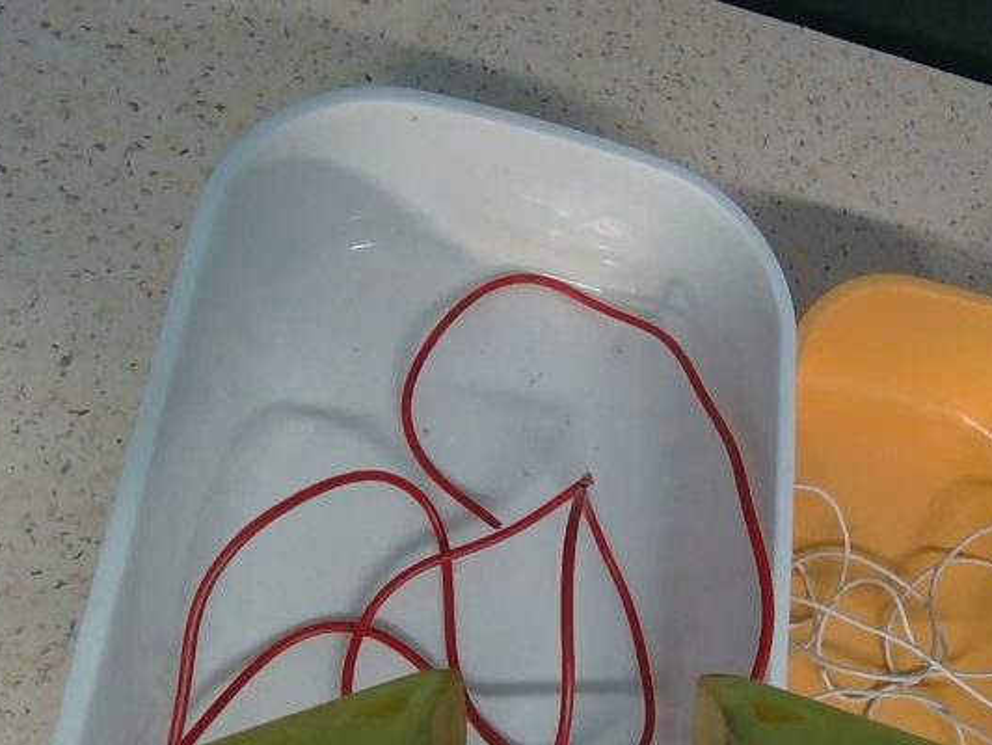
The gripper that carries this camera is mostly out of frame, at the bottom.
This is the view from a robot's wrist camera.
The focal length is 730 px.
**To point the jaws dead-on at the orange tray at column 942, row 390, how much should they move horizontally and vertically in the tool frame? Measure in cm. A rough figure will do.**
Go 14 cm right and 4 cm down.

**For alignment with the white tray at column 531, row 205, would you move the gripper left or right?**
Left!

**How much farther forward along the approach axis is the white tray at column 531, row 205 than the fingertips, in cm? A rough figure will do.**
Around 17 cm forward.

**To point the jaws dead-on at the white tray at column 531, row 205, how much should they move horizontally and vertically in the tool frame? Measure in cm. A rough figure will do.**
The gripper should go 2 cm left and 4 cm up.

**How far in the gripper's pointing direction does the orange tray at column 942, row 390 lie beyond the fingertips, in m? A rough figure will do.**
Roughly 0.20 m.

